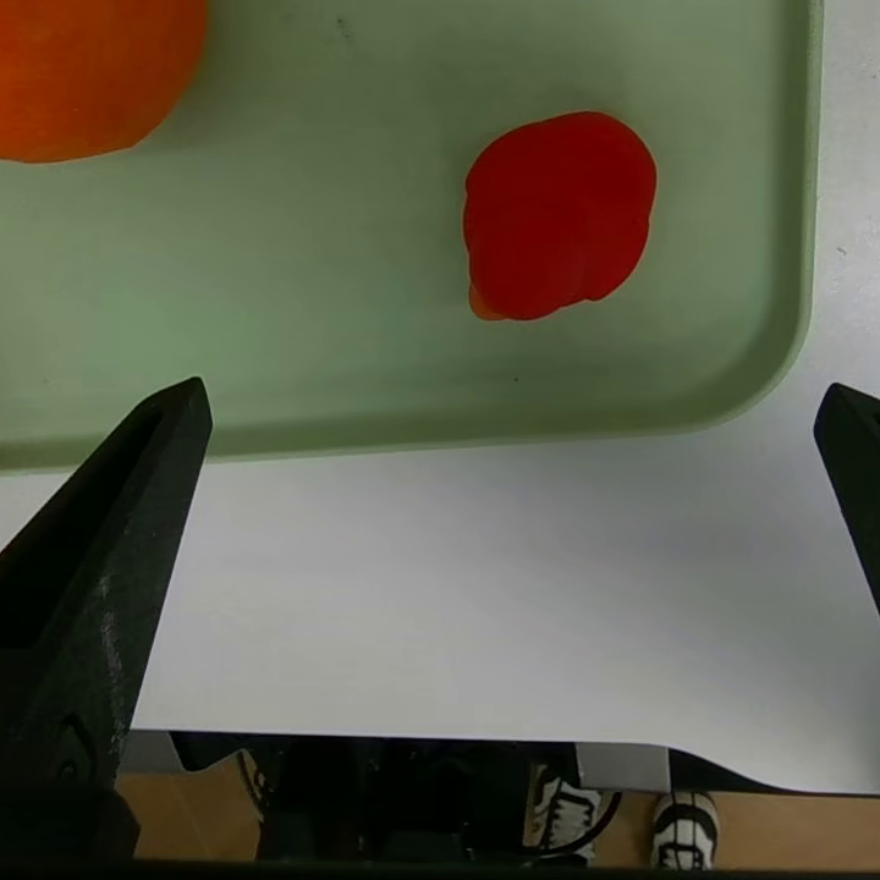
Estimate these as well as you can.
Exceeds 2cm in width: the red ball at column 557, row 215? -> yes
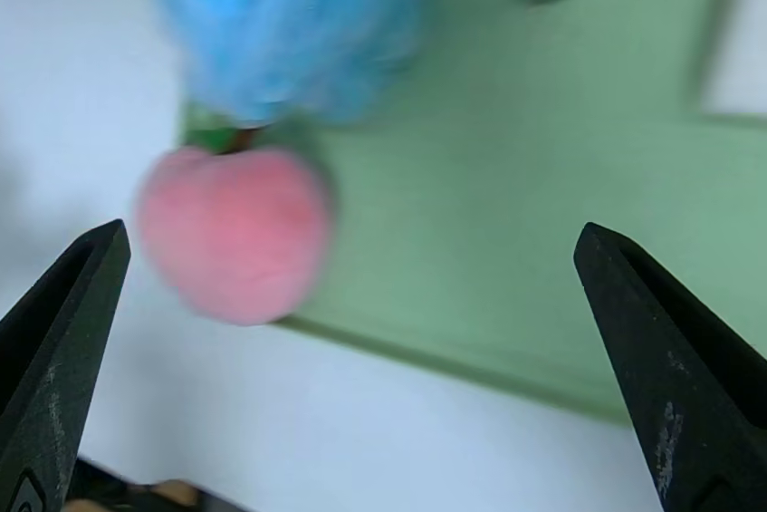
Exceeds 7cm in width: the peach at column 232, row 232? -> yes
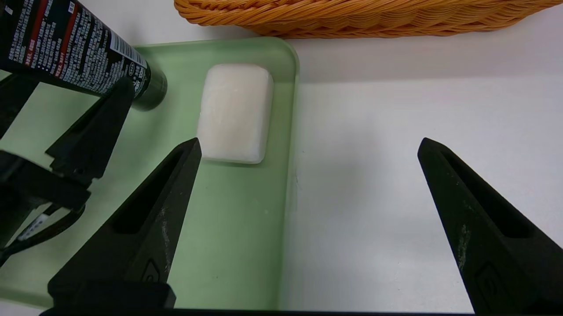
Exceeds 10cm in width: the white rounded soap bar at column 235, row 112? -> no
